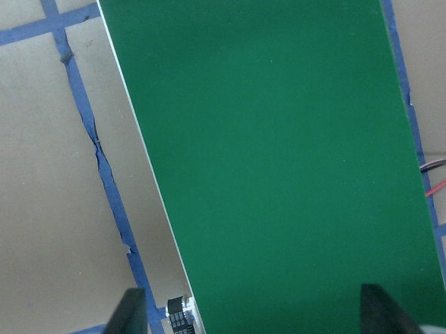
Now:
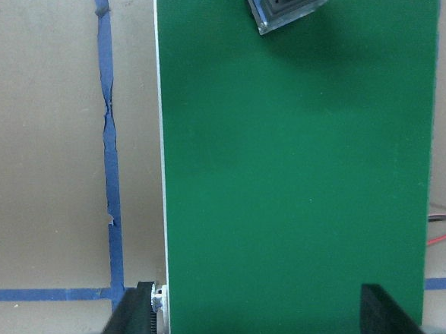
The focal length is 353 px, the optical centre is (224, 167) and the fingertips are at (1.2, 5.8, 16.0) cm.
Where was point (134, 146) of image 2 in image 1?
[130, 174]
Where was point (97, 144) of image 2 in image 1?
[96, 182]
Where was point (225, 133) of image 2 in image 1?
[205, 139]
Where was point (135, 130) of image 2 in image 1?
[127, 160]
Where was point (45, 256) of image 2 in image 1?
[76, 299]
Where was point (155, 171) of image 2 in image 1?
[155, 193]
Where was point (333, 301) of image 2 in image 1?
[348, 271]
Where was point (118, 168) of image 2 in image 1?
[122, 199]
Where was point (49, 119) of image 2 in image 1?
[45, 171]
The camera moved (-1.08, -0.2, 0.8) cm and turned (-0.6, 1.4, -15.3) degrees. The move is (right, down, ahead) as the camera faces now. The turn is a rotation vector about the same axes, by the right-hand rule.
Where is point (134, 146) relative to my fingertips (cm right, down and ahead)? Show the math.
Match in image 1: (130, 174)
Lens distortion: small
With the camera's turn undone = (130, 174) rotated by (0.6, -1.4, 15.3) degrees = (123, 144)
Disparity in x = 123 - 134 = -11 px
Pixels from centre = 123 - 224 = -101 px
Depth = (focal length · move right - pixels from centre · move ahead) / disparity = (353 · (-1.08) - (-101) · 0.8) / (-11) = (-381.24 - (-80.8)) / (-11) = -300.44 / (-11) = 27.3 cm
Right of the camera = (x - centre x) · depth / focal length = (134 - 224) · 27.3 / 353 = -7.0 cm
Down from the camera = (y - centre y) · depth / focal length = (146 - 167) · 27.3 / 353 = -1.6 cm
Offset = (right, down, depth) - fingertips = (-7.0, -1.6, 27.3) - (1.2, 5.8, 16.0) = (-8.2, -7.4, 11.3) cm
Would the fingertips close on that exact spot? no
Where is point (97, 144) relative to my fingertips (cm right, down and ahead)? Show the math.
Match in image 1: (96, 182)
Lens distortion: small
With the camera's turn undone = (96, 182) rotated by (0.6, -1.4, 15.3) degrees = (87, 143)
Disparity in x = 87 - 97 = -10 px
Pixels from centre = 87 - 224 = -137 px
Depth = (focal length · move right - pixels from centre · move ahead) / disparity = (353 · (-1.08) - (-137) · 0.8) / (-10) = (-381.24 - (-109.6)) / (-10) = -271.64 / (-10) = 27.2 cm
Right of the camera = (x - centre x) · depth / focal length = (97 - 224) · 27.2 / 353 = -9.8 cm
Down from the camera = (y - centre y) · depth / focal length = (144 - 167) · 27.2 / 353 = -1.8 cm
Offset = (right, down, depth) - fingertips = (-9.8, -1.8, 27.2) - (1.2, 5.8, 16.0) = (-11.0, -7.6, 11.2) cm
Would the fingertips close on that exact spot? no
